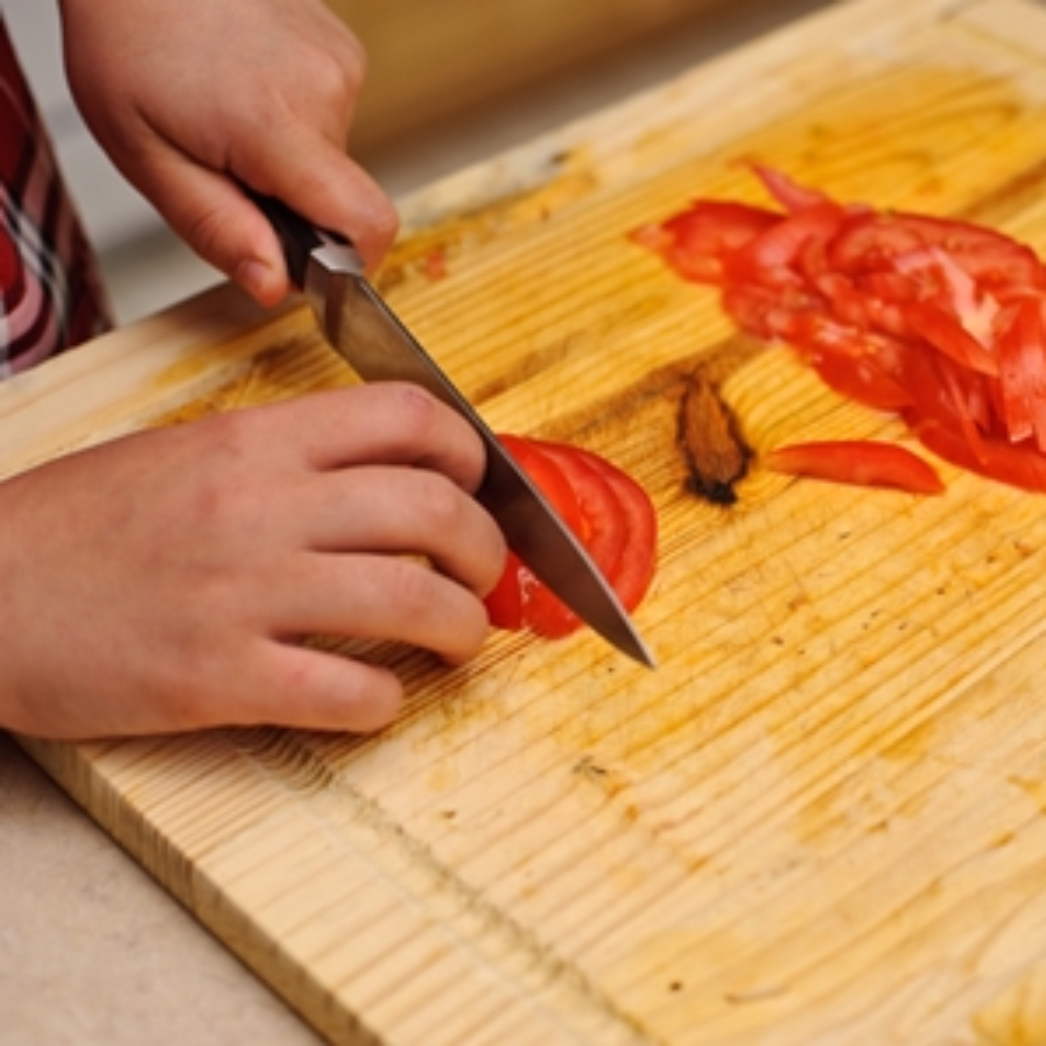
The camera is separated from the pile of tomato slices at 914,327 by 762 mm.
